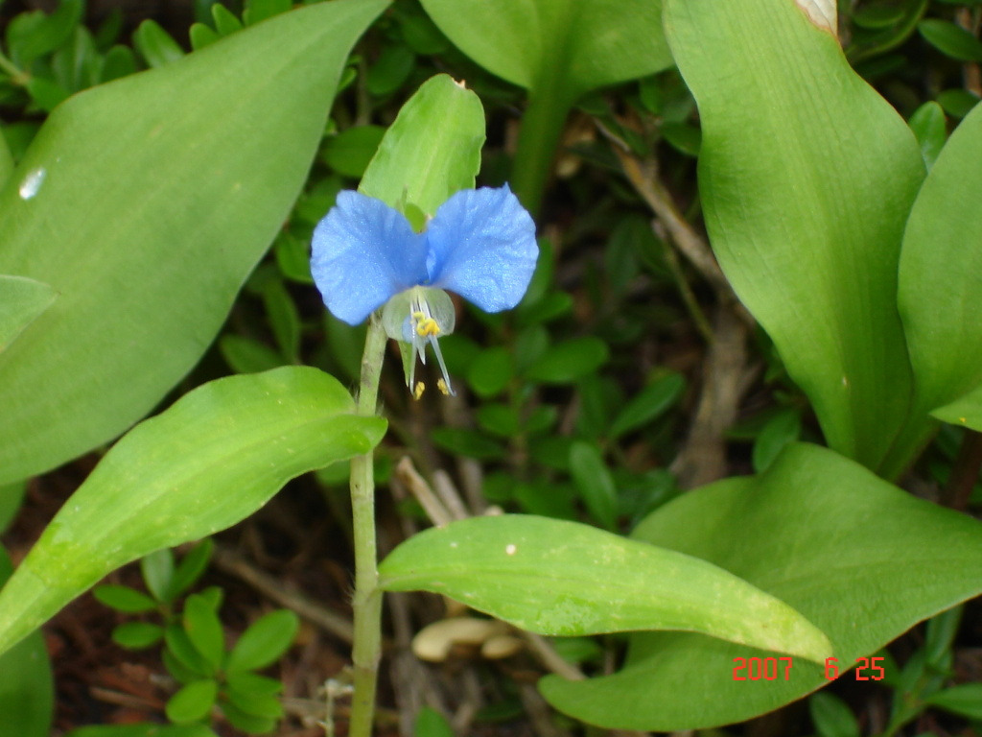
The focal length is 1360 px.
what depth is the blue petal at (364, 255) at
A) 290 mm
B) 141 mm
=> B) 141 mm
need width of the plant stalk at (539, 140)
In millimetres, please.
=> 6 mm
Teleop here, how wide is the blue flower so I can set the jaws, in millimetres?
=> 24 mm
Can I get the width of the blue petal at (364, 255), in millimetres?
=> 13 mm
